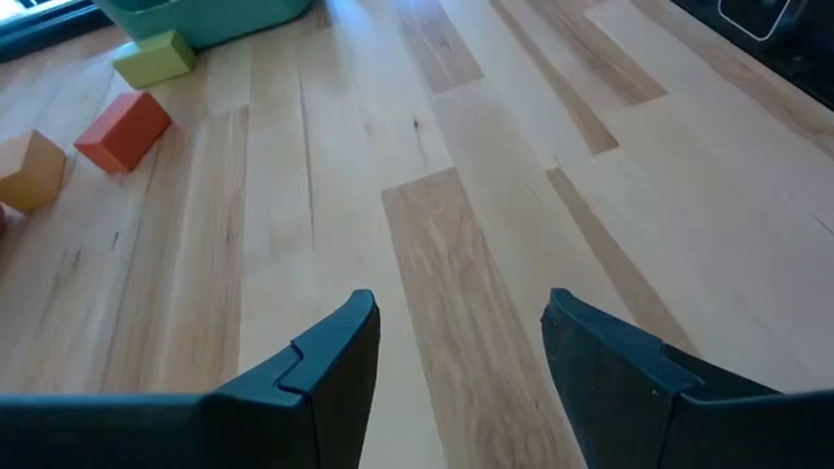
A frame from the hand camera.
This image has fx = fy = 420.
Question: Fill the blank with right or left so the sentence is correct for the camera view: 'The gripper is not to the ___ of the orange block near [114, 142].'
A) right B) left
Answer: B

Question: Assuming x increases rightward, does the light green block near [154, 59] have a smaller x-coordinate than the image's centre pixel?
A) no B) yes
Answer: B

Question: Which side of the photo, bottom or top, should a crop start from so that the light green block near [154, 59] disappears before the orange block near [114, 142]?
A) top B) bottom
Answer: A

Question: Discarding the one that sits higher in the picture, which of the light green block near [154, 59] or the orange block near [114, 142] is kept?
A) the light green block B) the orange block
Answer: B

